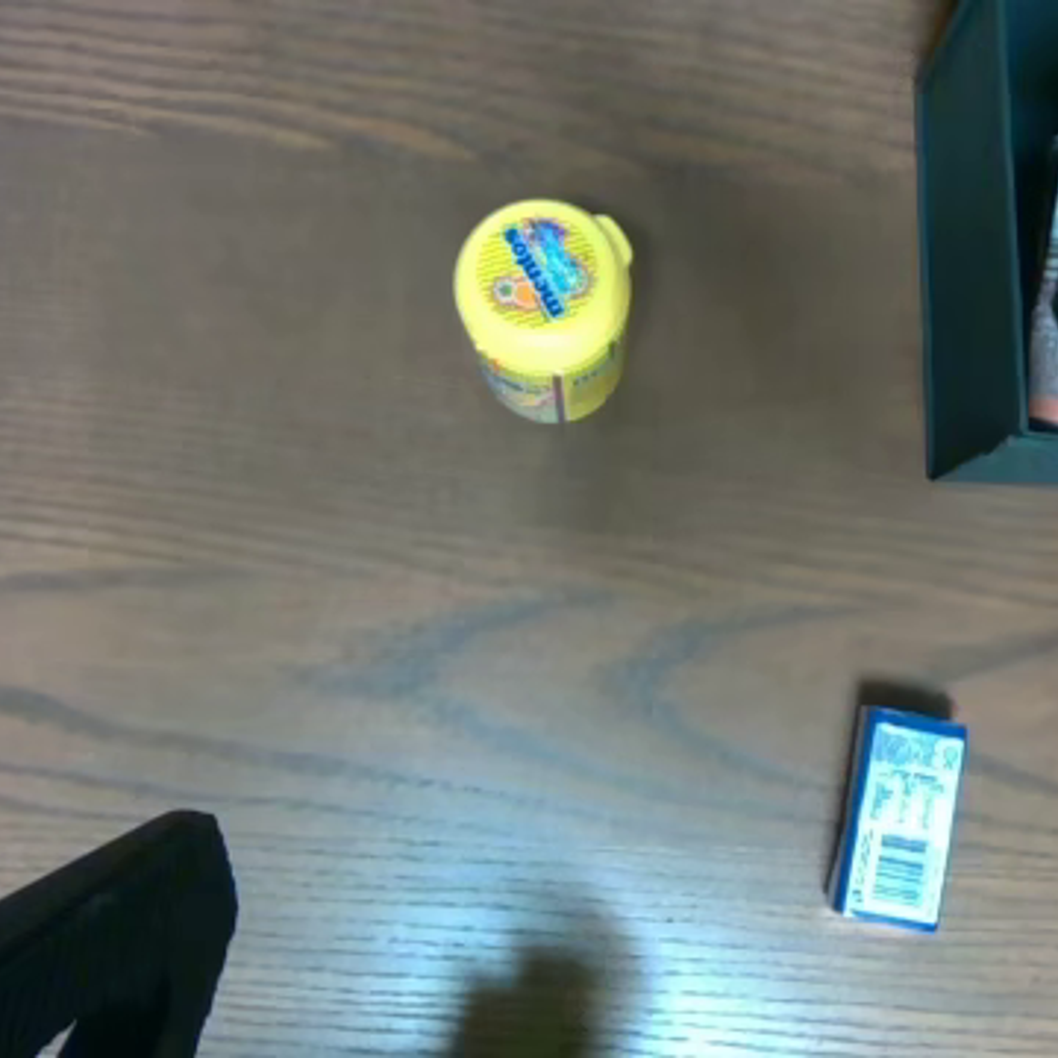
### In the photo, is the small blue box located at (909, 747) right or left of the yellow round-lidded tub located at (545, 283)?
right

### In the image, to move the small blue box located at (909, 747) to the yellow round-lidded tub located at (545, 283), is the direction down or up?
up

### Is the width of the small blue box located at (909, 747) under 90 millimetres? Reply YES or NO.
YES

